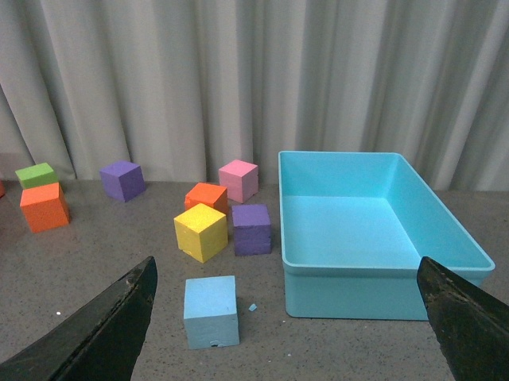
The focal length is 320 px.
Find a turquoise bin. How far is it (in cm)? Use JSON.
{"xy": [363, 218], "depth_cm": 59.9}
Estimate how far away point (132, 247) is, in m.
0.533
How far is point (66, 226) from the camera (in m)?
0.588
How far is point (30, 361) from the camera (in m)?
0.060
